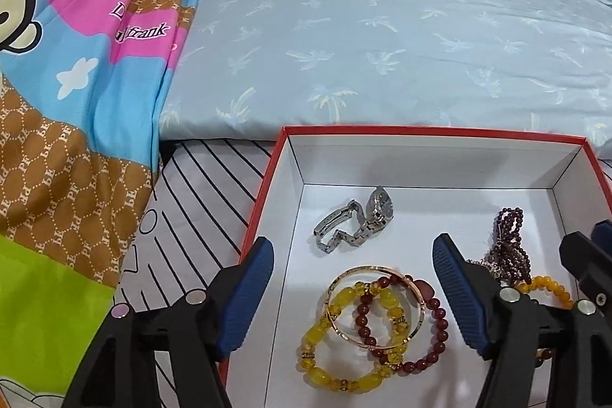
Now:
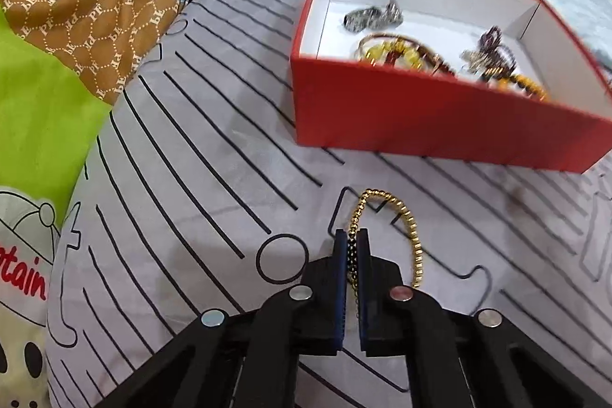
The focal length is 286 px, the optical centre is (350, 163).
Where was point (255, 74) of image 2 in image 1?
hidden
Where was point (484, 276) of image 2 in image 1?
out of view
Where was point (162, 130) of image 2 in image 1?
hidden
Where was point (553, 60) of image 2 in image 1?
hidden
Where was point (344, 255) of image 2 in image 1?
out of view
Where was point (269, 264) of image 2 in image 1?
out of view
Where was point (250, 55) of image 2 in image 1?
hidden
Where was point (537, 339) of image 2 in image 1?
out of view
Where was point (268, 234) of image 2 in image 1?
out of view
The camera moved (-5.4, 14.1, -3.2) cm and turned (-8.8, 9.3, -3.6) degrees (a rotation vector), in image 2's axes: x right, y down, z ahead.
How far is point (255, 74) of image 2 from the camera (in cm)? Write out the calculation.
In image 1: hidden, so can't triangulate
Depth by eye ≈ 18.8 cm
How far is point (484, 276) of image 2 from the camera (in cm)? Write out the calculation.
In image 1: out of view, so can't triangulate
Depth by eye ≈ 13.5 cm
